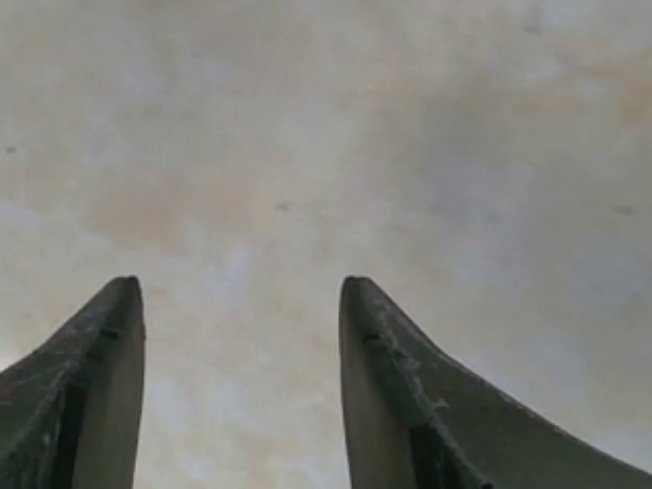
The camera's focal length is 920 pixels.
(1) What distance is the spot at pixel (x=301, y=447) from the camera at? In cm, please. Leave out the unit.
Solution: 24.8
(2) which is deeper the spot at pixel (x=540, y=149) or the spot at pixel (x=96, y=119)
Solution: spot at pixel (x=96, y=119)
(3) Which is closer to where the photo was taken from, the spot at pixel (x=13, y=73) or the spot at pixel (x=640, y=303)?
Solution: spot at pixel (x=640, y=303)
